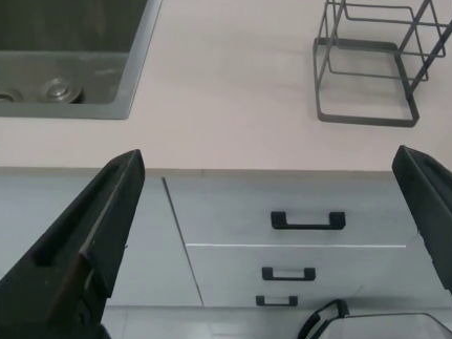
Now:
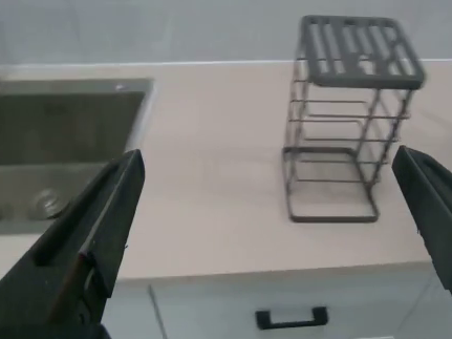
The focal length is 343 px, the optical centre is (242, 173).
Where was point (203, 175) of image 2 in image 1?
[223, 64]
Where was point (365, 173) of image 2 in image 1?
[409, 72]
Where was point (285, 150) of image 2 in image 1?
[318, 41]
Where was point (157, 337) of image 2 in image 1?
[172, 230]
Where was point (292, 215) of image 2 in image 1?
[319, 113]
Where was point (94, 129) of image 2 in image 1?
[103, 11]
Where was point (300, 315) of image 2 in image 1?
[316, 218]
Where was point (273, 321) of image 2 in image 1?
[288, 222]
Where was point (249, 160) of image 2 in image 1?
[274, 49]
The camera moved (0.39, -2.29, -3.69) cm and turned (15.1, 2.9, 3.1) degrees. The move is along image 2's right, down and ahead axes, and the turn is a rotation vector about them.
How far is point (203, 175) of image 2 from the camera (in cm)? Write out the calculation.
Same point in image 1: (223, 64)
Lens distortion: small
With the camera's turn undone = (223, 64) rotated by (-15.1, -2.9, -3.1) degrees = (203, 159)
Disparity in y = 159 - 175 = -16 px
Pixels from centre = 159 - 173 = -14 px
Depth = (focal length * move down - pixels from centre * move ahead) / disparity = (343 * (-2.29) - (-14) * (-3.69)) / (-16) = (-785.47 - 51.66) / (-16) = -837.13 / (-16) = 52.3 cm
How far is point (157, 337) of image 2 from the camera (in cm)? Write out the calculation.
Same point in image 1: (172, 230)
Lens distortion: small
With the camera's turn undone = (172, 230) rotated by (-15.1, -2.9, -3.1) degrees = (153, 336)
Disparity in x = 153 - 157 = -4 px, too small to triangulate
Depth by eye ~ 50.7 cm
